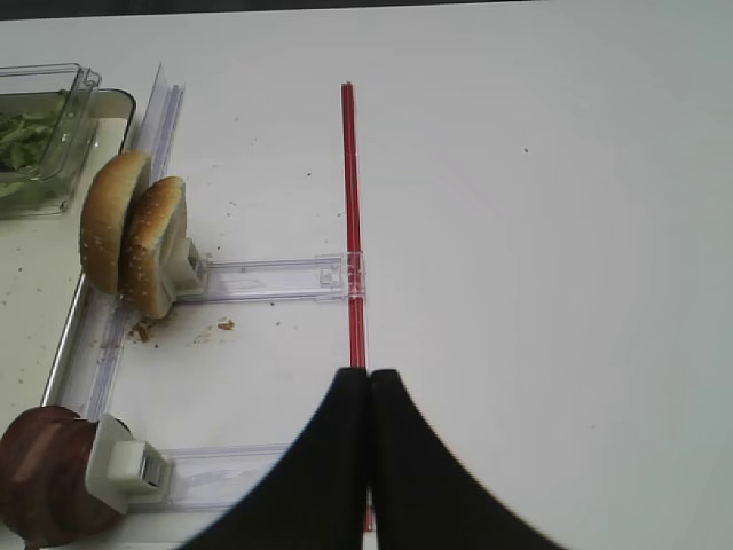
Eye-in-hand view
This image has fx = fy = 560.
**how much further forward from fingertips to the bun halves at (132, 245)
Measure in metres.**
0.191 m

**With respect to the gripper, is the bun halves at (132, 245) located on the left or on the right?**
left

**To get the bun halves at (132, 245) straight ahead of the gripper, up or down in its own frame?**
down

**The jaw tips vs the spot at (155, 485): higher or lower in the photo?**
higher

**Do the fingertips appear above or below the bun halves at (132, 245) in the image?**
below

